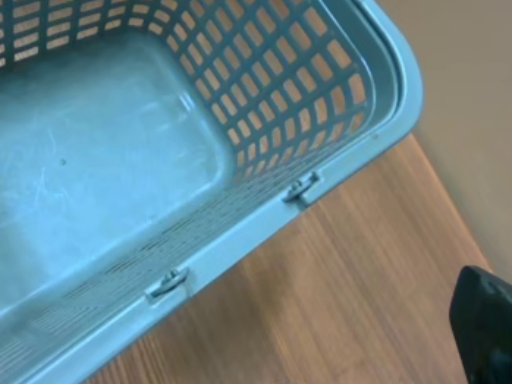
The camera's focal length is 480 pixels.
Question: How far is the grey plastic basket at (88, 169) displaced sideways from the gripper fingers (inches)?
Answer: left: 5.2 in

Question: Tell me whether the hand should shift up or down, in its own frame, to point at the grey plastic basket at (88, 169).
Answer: down

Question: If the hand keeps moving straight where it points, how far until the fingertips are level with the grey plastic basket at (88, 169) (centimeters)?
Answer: 35.5 cm

